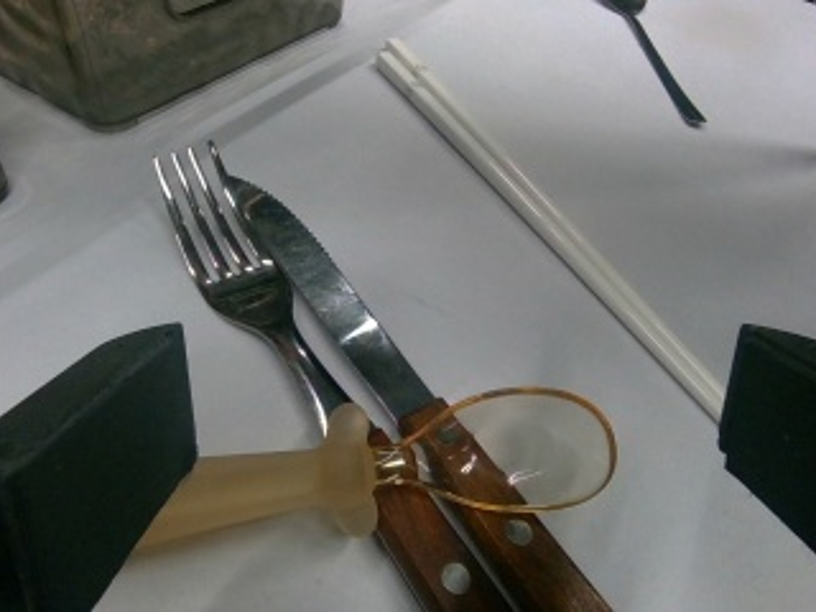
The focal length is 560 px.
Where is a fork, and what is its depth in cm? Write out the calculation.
Location: (240, 284)
Opposite edges: (215, 307), (281, 274)
Span in the image = √((281 - 215)² + (307 - 274)²) = 74 px
Actual span ≈ 2.1 cm
Distance from the camera = focal length × actual span / span in the image = 560 × 2.1 / 74 = 15.9 cm
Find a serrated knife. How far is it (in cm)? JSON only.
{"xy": [541, 580], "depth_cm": 11.1}
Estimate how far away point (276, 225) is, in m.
0.175
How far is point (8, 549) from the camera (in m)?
0.051
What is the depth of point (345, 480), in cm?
11.0
